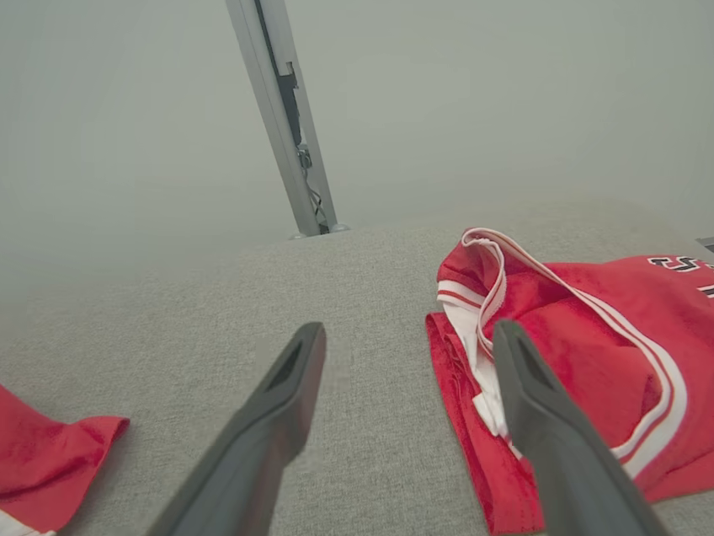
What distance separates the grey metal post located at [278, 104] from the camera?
665 millimeters

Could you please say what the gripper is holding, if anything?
The gripper isn't holding anything; its fingers are open with nothing gripped between them.

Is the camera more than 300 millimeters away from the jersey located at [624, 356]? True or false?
false

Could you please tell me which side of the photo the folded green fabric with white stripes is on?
The striped fabric on the right side is red and white, not green.

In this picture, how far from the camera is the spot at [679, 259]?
259 millimeters

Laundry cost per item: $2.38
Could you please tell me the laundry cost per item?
$2.38 per item

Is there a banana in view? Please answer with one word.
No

